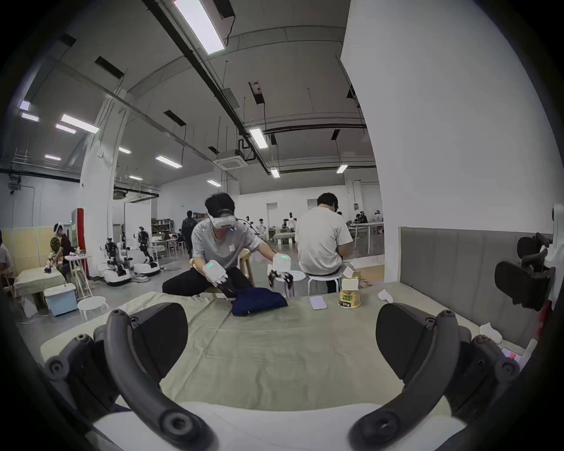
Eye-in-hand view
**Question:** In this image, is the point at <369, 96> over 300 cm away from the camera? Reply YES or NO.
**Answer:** NO.

